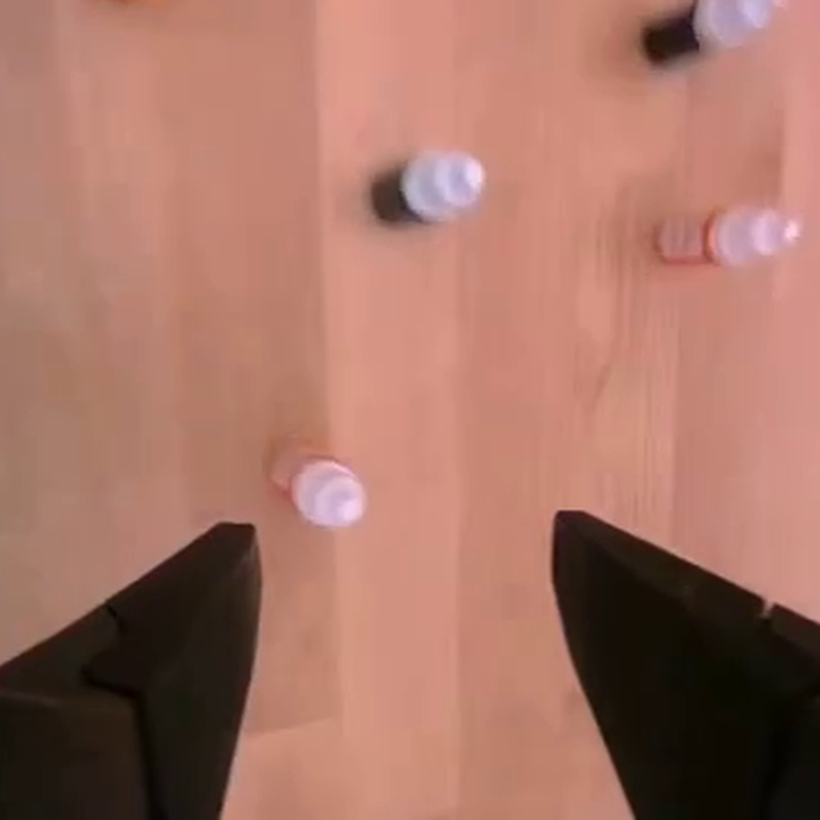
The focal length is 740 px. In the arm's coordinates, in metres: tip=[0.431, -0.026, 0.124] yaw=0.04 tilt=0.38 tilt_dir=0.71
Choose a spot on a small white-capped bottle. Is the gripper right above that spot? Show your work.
Small white-capped bottle: pixel (322, 486)
Where the gripper would land: (247, 420)
Error right in the picture ≈ 0.016 m
Error up in the picture ≈ -0.016 m
Picture right, in the arm's axes = (cos(yaw), sin(yaw)) = (cos(0.04), sin(0.04)) = (0.999, 0.040)
Picture up, in the arm's axes = (-sin(yaw), cos(yaw)) = (-0.040, 0.999)
Move = error right × picture right + error up × picture up = 0.016 × (0.999, 0.040) + (-0.016) × (-0.040, 0.999) = (0.017, -0.015) m
New position = tip + move = (0.431, -0.026) + (0.017, -0.015) = (0.448, -0.041) m
Length of the move = √(0.017² + (-0.015)²) = 0.023 m
Lined up (within 0.02 m)? 0.023 ≥ 0.02, so no
